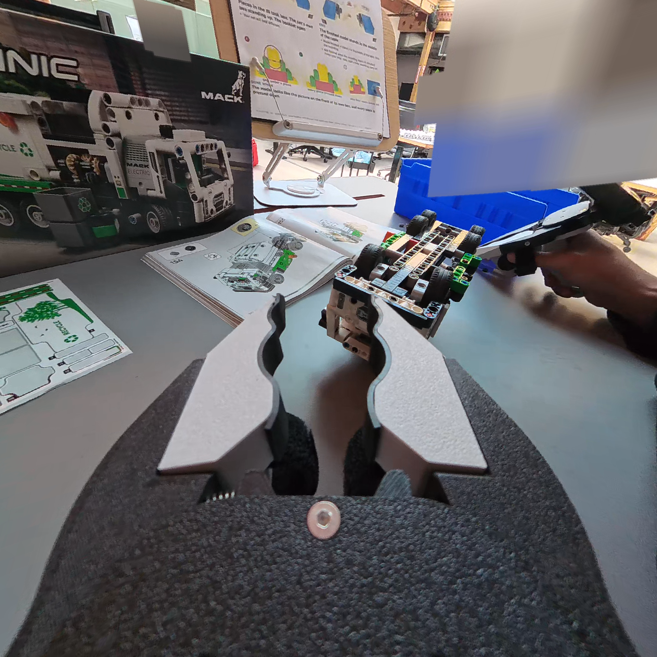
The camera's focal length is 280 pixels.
**Question:** What distance is the spot at (x=275, y=112) from the camera at (inches)? Answer in JSON.
**Answer:** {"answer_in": 16.8}

**Question:** Which has the lower depth value, the paper stand at (x=312, y=128) or the half-built lego truck at (x=409, y=270)? Answer in JSON.
**Answer:** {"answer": "half-built lego truck"}

**Question:** Is it the sticker sheet at (x=53, y=341) or the set box at (x=117, y=149) that's farther from the camera? Answer in JSON.
**Answer:** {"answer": "set box"}

**Question:** Say the depth of the spot at (x=189, y=404). [inches] Answer in JSON.
**Answer:** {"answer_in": 3.0}

**Question:** depth from camera for the spot at (x=239, y=424)
[inches] Answer in JSON.
**Answer:** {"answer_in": 2.8}

